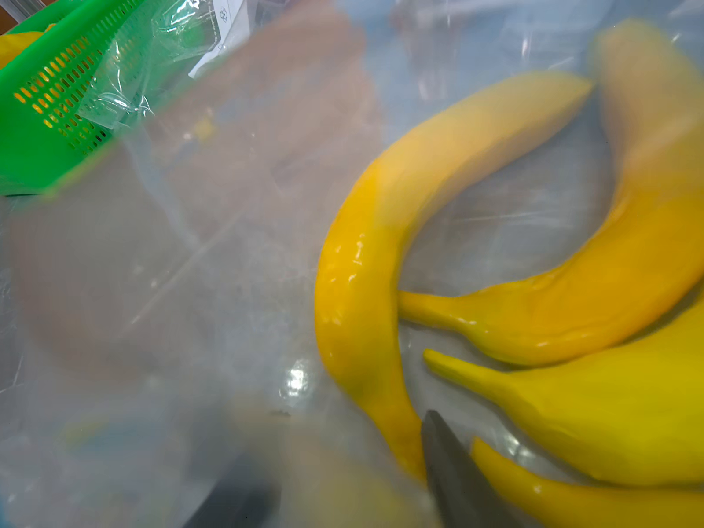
1. Guess how far the bananas at 602,283 is from the lens. A rough figure will do.
4 in
2. Calculate the distance from pixel 206,479 to the bananas at 602,283. A rough figure will do.
7 in
3. Looking at this photo, what's the depth of pixel 167,443? A rough figure will do.
6 in
4. Does the camera see pixel 497,505 at a greater distance than pixel 255,26? True or false?
False
5. How far from pixel 167,443 is pixel 116,106? A rough figure will do.
13 in
6. Which is farther out, pixel 206,479 or pixel 29,223?
Pixel 29,223
